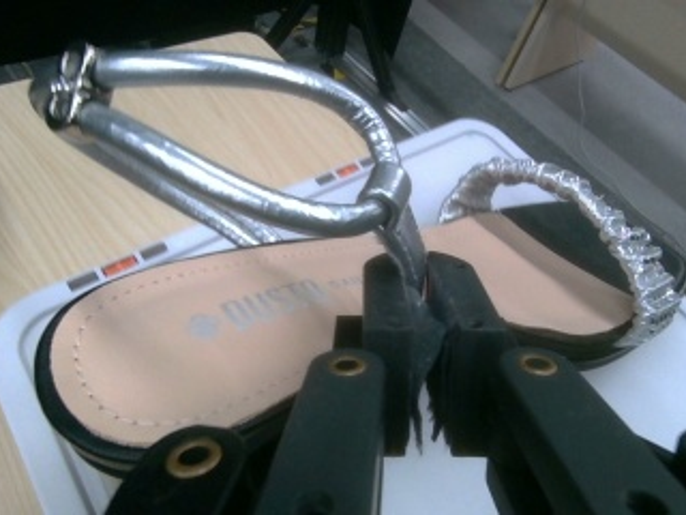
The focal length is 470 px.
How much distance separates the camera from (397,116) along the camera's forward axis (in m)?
1.29

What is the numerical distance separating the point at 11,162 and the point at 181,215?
15.0 cm

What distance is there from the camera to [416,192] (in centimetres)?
22.5

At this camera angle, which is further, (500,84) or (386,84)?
(500,84)

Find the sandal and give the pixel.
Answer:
(271, 322)

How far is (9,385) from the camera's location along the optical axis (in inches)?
6.02

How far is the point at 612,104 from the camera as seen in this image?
1531mm

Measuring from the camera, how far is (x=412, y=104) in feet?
4.46

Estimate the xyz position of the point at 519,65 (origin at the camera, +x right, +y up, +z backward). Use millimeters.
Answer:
(552, 598, -1414)

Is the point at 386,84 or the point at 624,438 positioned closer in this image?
the point at 624,438

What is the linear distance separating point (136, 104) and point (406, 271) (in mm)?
447

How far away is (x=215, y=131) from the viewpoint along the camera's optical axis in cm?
45.7

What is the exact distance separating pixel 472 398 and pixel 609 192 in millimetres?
1467

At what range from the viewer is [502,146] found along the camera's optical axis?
251 millimetres

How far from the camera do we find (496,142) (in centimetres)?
25.3

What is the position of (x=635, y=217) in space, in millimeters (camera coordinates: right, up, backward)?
(836, 114, -1277)

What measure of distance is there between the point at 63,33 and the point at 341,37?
69.8cm

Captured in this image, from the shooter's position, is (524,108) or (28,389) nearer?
(28,389)
